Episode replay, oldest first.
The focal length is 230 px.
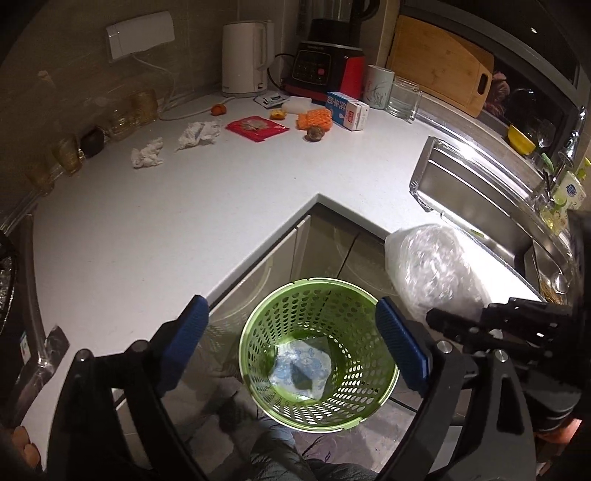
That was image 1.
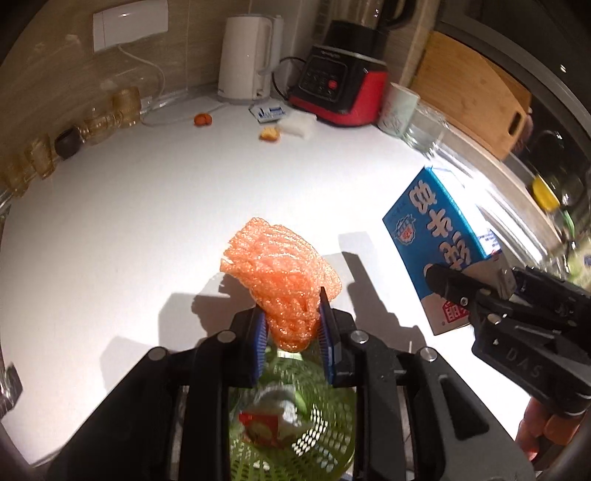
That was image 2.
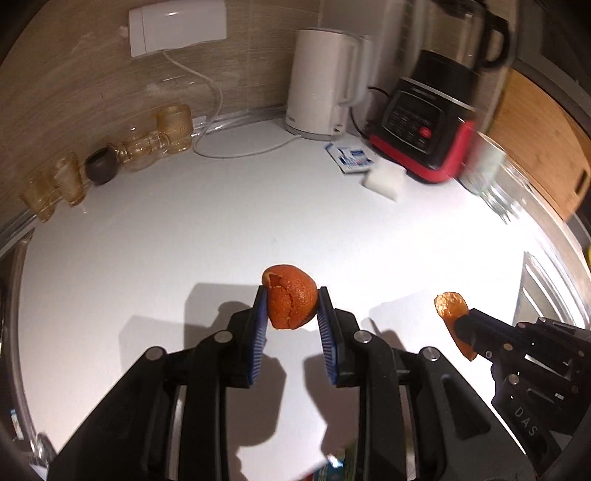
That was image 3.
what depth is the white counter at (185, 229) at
27.4 centimeters

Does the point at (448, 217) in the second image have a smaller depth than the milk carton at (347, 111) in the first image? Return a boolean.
True

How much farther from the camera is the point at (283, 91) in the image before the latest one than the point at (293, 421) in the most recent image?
40.4 centimeters

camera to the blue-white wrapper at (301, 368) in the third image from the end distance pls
51.7 centimeters

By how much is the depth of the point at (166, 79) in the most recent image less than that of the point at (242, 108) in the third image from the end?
19.9 centimeters

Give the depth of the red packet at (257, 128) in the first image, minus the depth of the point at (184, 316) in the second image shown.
23.2 centimeters

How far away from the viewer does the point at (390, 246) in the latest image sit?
28.2 centimeters

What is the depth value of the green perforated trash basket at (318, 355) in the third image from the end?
54.1 centimeters

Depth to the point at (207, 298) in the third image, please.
21.8 centimeters

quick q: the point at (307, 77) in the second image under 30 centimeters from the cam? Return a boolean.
False

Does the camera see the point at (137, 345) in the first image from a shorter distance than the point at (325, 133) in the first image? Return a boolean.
True

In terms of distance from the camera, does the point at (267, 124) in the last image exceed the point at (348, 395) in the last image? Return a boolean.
True

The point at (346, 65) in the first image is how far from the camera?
47.3 centimeters

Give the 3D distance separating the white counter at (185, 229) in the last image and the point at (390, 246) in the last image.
27.0 centimeters

